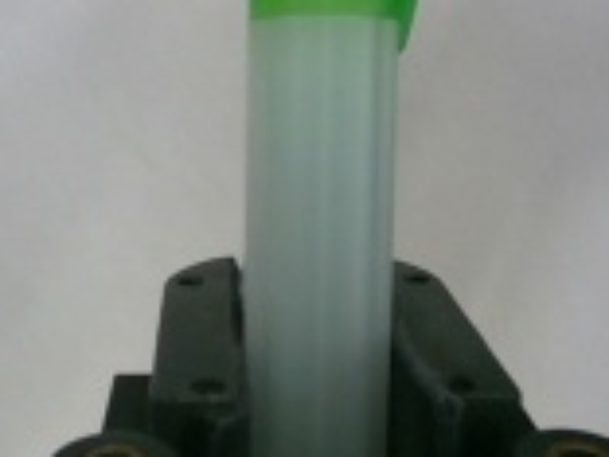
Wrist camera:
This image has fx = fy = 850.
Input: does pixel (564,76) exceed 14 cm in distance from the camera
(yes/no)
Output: yes
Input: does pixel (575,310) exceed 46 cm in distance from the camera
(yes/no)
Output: no
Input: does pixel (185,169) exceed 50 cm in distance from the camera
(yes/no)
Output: no
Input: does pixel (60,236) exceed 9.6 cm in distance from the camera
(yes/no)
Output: yes
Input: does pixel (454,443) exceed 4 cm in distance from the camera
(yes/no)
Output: yes
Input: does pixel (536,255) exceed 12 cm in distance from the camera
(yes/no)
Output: yes
